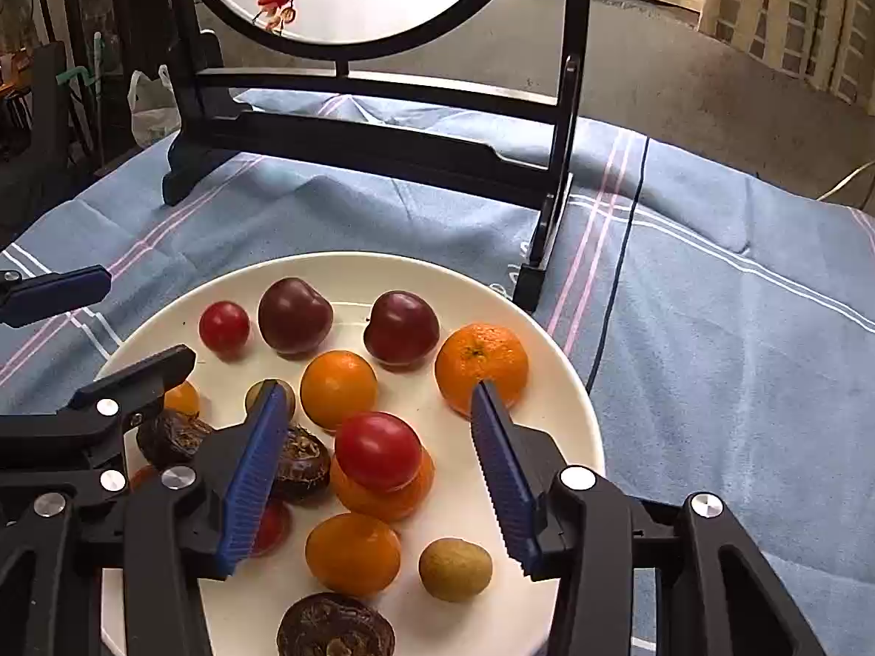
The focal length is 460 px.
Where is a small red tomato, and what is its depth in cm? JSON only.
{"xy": [379, 451], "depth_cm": 14.7}
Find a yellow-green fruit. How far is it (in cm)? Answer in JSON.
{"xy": [453, 568], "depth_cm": 14.2}
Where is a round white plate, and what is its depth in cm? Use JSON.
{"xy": [453, 651], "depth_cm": 12.7}
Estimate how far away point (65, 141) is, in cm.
153.5
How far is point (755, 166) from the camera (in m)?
0.70
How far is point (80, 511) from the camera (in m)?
0.07
